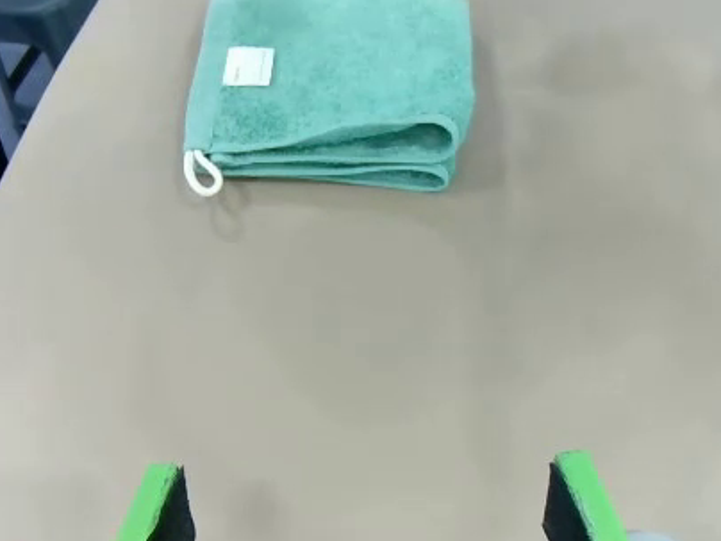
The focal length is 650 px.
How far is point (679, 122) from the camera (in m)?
0.436
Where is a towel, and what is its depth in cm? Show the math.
Location: (334, 81)
Edge pixels: (193, 83), (472, 83)
Size in pixels = 472 − 193 = 279 px
Real size ≈ 18.2 cm
Distance from the camera = focal length × real size / size in pixels = 650 × 18.2 / 279 = 42.4 cm
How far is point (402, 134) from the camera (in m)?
0.393
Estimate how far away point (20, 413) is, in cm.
33.0
